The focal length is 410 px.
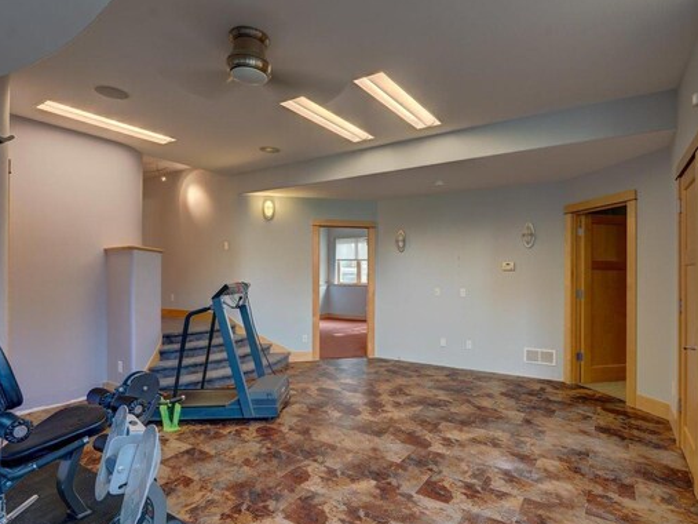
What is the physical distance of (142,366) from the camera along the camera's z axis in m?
4.64

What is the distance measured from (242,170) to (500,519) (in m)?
5.23

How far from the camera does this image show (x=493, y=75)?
9.54 feet

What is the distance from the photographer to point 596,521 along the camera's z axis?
2138 millimetres

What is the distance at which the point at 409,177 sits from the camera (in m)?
4.86

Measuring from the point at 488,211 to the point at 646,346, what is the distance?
99.5 inches

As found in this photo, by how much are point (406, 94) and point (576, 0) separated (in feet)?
4.66

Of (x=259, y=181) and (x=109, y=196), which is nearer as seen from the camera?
(x=109, y=196)

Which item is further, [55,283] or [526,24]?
[55,283]

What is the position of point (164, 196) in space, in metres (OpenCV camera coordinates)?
(-3.34, -1.20, 7.80)

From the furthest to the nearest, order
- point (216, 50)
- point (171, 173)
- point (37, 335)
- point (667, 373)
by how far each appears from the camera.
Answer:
point (171, 173)
point (37, 335)
point (667, 373)
point (216, 50)

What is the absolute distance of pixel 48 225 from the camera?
14.4ft

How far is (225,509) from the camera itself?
244 centimetres

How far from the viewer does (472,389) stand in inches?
184

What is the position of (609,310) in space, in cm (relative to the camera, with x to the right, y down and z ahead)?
(328, 62, 486)

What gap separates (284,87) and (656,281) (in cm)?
377

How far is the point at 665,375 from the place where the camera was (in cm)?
358

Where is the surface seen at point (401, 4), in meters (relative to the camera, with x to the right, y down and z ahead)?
(0.29, -1.38, 2.18)

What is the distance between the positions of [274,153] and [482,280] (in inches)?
127

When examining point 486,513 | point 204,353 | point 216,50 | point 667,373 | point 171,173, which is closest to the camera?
point 486,513

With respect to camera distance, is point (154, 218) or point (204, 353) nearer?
point (204, 353)

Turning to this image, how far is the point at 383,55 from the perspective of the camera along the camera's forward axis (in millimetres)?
2694

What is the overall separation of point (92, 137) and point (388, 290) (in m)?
4.22
